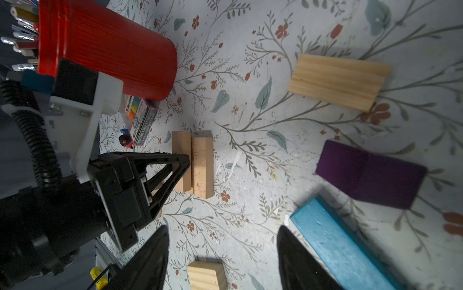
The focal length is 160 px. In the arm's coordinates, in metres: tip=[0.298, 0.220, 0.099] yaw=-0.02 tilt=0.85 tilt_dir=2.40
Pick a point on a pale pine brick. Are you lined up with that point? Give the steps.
Pale pine brick: at (338, 81)
Going straight down, the gripper lands at: (279, 199)
Error right in the image ~ 0.053 m
Error up in the image ~ 0.093 m
Image right, in the arm's axes = (cos(yaw), sin(yaw)) = (cos(-0.02), sin(-0.02)) = (1.000, -0.020)
Image up, in the arm's axes = (-sin(yaw), cos(yaw)) = (0.020, 1.000)
Move = error right * image right + error up * image up = 0.053 * (1.000, -0.020) + 0.093 * (0.020, 1.000) = (0.055, 0.092) m
Goal = tip + move = (0.298, 0.220) + (0.055, 0.092) = (0.353, 0.312) m
Distance to move = sqrt(0.055**2 + 0.092**2) = 0.107 m
Lined up (within 0.02 m)? 0.107 >= 0.02, so no
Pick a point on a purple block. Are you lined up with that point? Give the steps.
Purple block: at (371, 174)
Going straight down, the gripper lands at: (279, 199)
Error right in the image ~ 0.067 m
Error up in the image ~ 0.031 m
Image right, in the arm's axes = (cos(yaw), sin(yaw)) = (cos(-0.02), sin(-0.02)) = (1.000, -0.020)
Image up, in the arm's axes = (-sin(yaw), cos(yaw)) = (0.020, 1.000)
Move = error right * image right + error up * image up = 0.067 * (1.000, -0.020) + 0.031 * (0.020, 1.000) = (0.068, 0.030) m
Goal = tip + move = (0.298, 0.220) + (0.068, 0.030) = (0.366, 0.250) m
Distance to move = sqrt(0.068**2 + 0.030**2) = 0.074 m
Lined up (within 0.02 m)? 0.074 >= 0.02, so no
